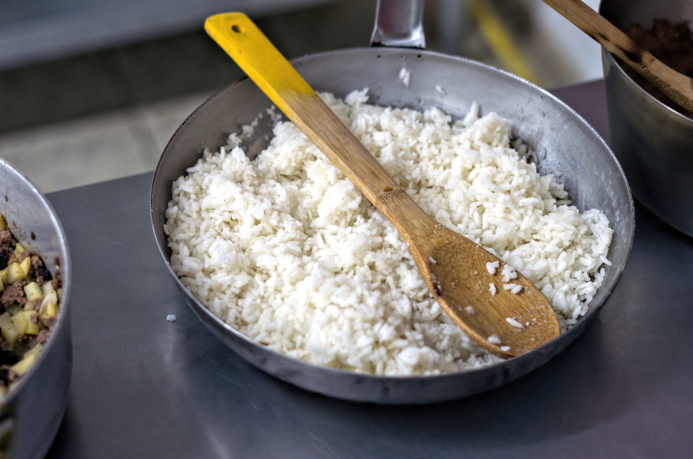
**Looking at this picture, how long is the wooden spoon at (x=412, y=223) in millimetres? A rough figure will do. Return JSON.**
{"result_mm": 290}

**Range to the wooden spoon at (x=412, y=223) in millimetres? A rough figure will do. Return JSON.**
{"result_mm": 541}

